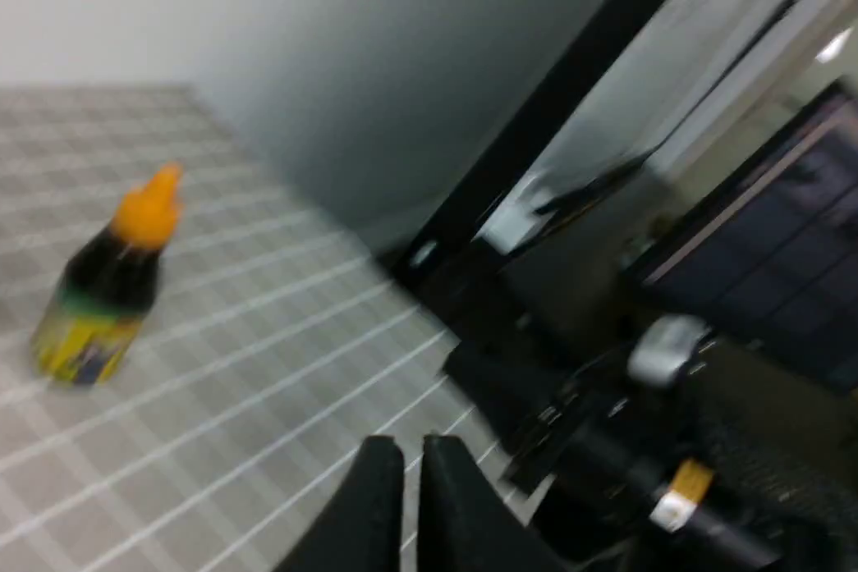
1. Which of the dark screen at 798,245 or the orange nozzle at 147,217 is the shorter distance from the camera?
orange nozzle
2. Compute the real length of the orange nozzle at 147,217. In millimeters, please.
55
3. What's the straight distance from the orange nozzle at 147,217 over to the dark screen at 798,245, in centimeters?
98.7
